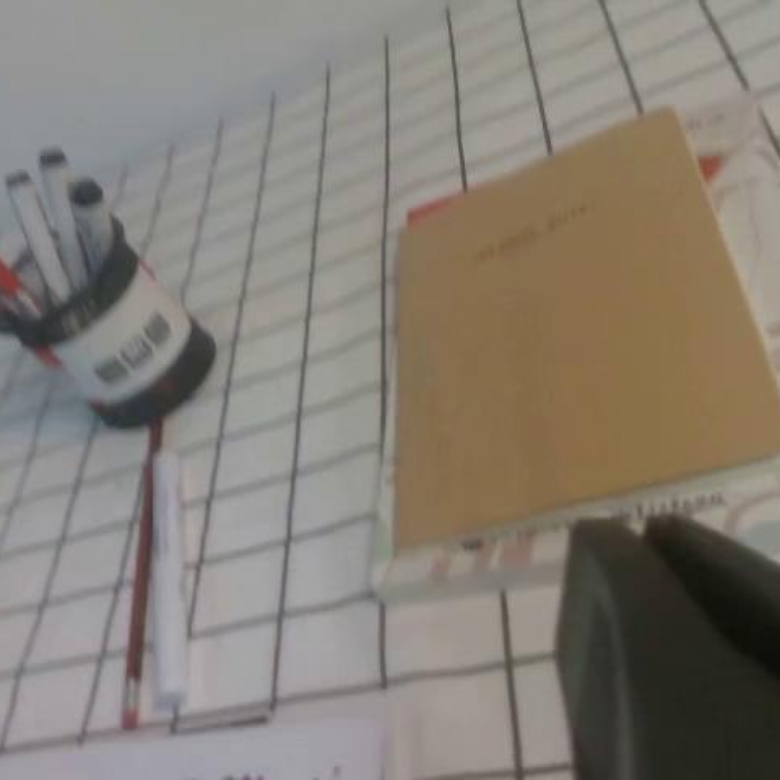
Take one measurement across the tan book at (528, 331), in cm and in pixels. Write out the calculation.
Actual size ≈ 14.1 cm
Edge pixels: (397, 365), (737, 278)
Apparent size = sqrt((737 - 397)^2 + (365 - 278)^2) = 351 px
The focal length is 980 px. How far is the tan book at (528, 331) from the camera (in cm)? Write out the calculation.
Depth = focal length * actual size / apparent size = 980 * 14.1 / 351 = 39.4 cm
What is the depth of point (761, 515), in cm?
31.6
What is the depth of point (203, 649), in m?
0.43
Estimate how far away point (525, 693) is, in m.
0.34
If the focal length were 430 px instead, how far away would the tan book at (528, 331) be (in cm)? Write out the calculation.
Depth = focal length * actual size / apparent size = 430 * 14.1 / 351 = 17.3 cm
